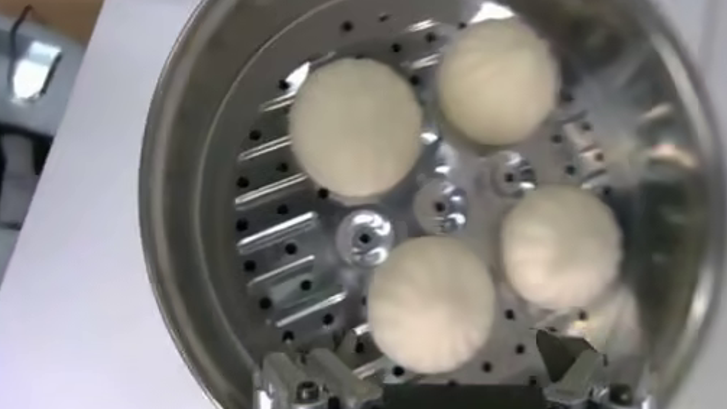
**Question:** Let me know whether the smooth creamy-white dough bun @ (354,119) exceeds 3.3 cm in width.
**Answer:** Yes

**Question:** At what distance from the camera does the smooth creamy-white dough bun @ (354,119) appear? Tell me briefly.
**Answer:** The distance between the lens and the smooth creamy-white dough bun @ (354,119) is 0.257 m.

